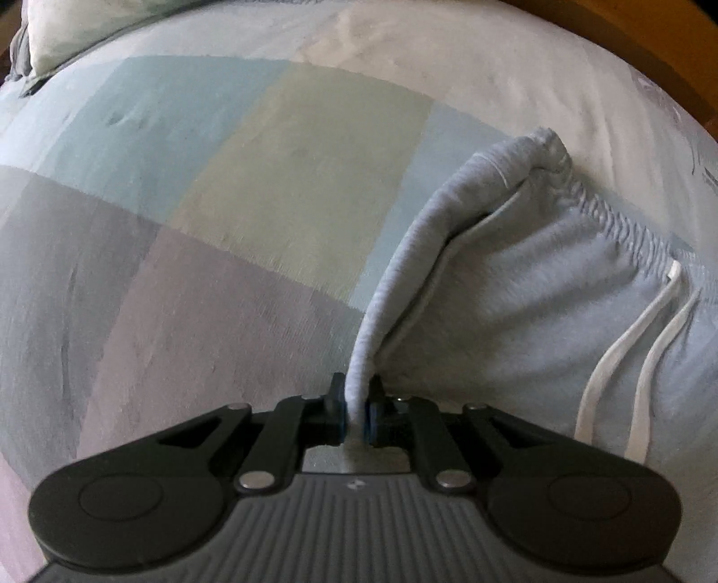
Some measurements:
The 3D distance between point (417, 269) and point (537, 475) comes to 10.9 cm.
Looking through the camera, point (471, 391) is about 15.6 cm away.
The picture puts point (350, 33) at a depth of 24.3 cm.
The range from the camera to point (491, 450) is 6.9 cm.
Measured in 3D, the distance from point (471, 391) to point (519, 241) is 8.8 cm.
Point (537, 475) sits 5.6 cm from the camera.
